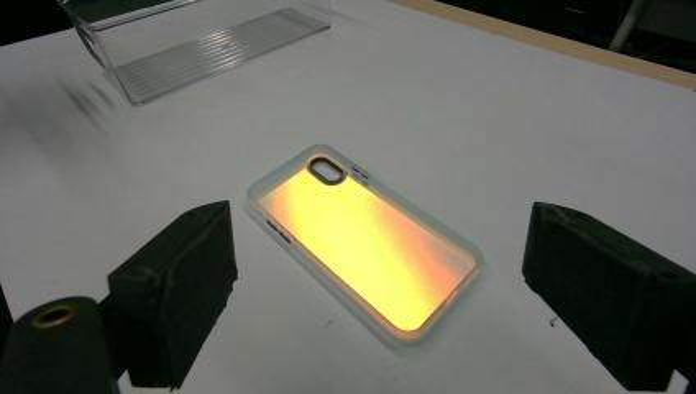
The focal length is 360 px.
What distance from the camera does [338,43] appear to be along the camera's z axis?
1.352ft

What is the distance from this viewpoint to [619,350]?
0.214ft

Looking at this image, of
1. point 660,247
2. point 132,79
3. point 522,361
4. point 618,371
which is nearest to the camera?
point 618,371

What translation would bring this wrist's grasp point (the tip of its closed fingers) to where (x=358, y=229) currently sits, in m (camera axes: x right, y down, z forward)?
(-0.002, 0.014, 0.115)

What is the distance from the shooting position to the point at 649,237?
0.217 m

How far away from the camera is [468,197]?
0.243m

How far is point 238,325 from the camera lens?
18.7cm

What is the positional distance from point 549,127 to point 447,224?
0.143 metres

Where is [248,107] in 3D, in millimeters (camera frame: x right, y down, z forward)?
(-91, -82, 327)

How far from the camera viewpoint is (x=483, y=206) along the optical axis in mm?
238

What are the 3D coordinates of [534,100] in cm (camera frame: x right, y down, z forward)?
(16.8, -8.6, 32.0)

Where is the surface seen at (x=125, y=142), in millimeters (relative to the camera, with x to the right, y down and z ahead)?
(-185, -45, 296)

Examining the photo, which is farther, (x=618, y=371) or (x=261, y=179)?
(x=261, y=179)

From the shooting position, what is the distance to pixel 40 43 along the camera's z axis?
432mm

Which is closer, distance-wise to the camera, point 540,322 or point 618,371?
point 618,371

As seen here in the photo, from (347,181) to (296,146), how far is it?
5.8cm

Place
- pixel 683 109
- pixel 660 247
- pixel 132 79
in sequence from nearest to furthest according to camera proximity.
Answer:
1. pixel 660 247
2. pixel 683 109
3. pixel 132 79

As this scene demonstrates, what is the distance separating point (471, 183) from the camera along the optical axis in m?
0.253

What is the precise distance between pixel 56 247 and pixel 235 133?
0.477ft

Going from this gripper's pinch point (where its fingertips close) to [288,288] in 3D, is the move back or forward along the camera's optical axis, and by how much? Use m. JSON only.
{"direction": "forward", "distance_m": 0.089}

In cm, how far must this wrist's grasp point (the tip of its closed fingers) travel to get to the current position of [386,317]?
9.5

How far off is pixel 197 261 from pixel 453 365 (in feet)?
0.490

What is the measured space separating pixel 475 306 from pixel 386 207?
0.082 m

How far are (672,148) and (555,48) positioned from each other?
0.723 feet

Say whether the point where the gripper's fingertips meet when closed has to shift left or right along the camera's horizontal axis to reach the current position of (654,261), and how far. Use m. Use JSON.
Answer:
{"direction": "right", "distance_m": 0.046}

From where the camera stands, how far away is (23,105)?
0.338m

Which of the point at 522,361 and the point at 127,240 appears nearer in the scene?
the point at 522,361
